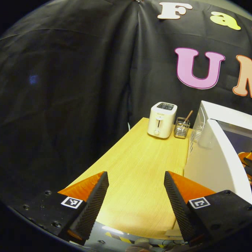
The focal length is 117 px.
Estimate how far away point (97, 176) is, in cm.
12.0
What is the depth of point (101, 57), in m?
0.488
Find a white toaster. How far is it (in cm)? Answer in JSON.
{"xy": [162, 114], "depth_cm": 53.7}
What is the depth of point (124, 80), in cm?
73.3
